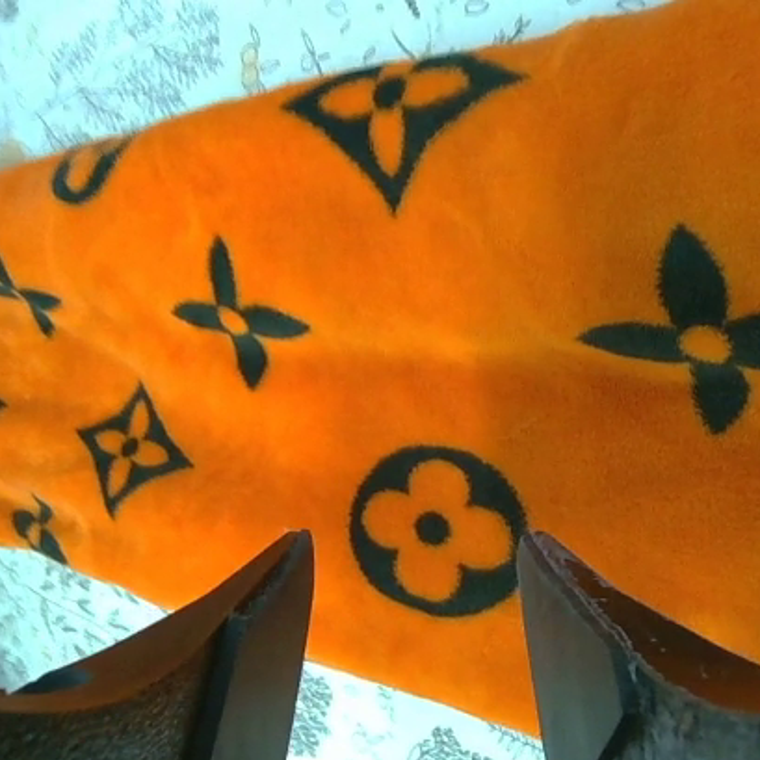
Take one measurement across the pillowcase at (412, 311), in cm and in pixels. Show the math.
Actual span ≈ 18.9 cm
Endpoints: (412, 60), (412, 692)
Apparent span = 692 - 60 = 632 px
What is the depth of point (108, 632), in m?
0.405
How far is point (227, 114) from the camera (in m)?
0.234
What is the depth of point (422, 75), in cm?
19.4
